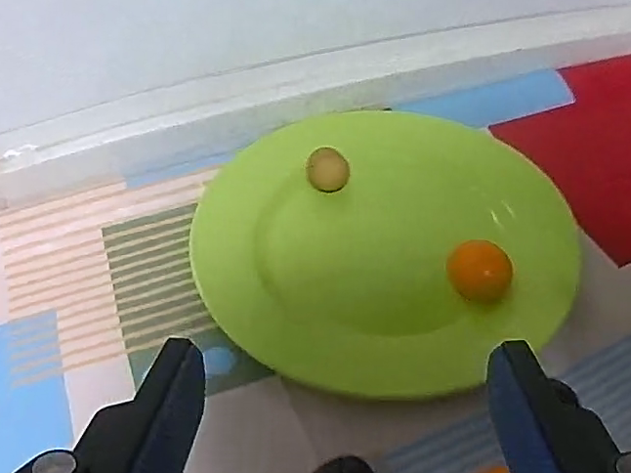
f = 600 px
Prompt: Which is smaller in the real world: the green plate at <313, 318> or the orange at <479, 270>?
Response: the orange

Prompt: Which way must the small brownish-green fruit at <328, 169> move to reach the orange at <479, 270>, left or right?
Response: right

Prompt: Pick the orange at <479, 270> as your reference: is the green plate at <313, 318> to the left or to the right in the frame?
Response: left

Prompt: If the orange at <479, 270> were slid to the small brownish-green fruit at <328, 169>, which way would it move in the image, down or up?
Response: up

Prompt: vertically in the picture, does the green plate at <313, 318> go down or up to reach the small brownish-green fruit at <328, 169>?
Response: up

